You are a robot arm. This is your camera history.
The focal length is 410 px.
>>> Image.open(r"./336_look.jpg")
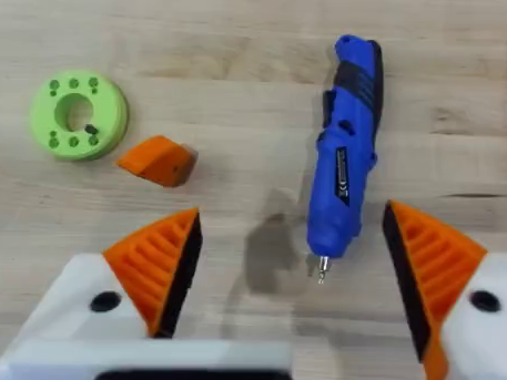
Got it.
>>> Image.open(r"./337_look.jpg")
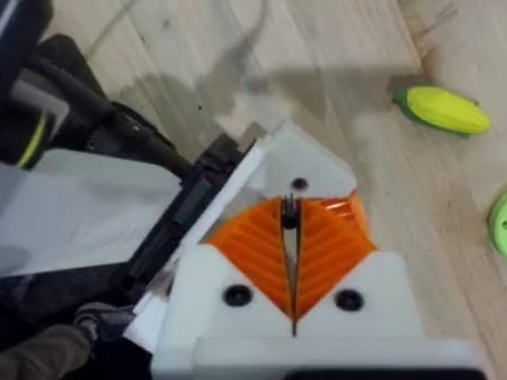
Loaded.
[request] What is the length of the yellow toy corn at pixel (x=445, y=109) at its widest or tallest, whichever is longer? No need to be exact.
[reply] 92 millimetres
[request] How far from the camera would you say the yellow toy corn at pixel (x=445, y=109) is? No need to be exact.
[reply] 362 millimetres
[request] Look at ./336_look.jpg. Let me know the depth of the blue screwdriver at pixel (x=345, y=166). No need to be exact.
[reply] 350 millimetres
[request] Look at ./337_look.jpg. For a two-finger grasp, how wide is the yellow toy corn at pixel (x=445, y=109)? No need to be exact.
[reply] 35 millimetres
